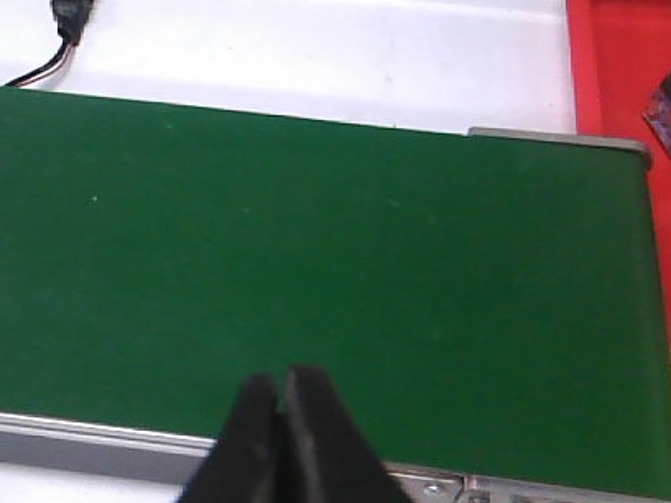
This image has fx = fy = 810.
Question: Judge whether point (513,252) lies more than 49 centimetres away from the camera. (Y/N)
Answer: N

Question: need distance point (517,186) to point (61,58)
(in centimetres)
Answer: 26.7 centimetres

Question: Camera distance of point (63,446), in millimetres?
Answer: 303 millimetres

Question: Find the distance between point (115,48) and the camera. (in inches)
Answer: 18.2 inches

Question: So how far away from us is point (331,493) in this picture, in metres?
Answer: 0.082 metres

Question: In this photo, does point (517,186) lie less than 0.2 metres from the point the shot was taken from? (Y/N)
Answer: N

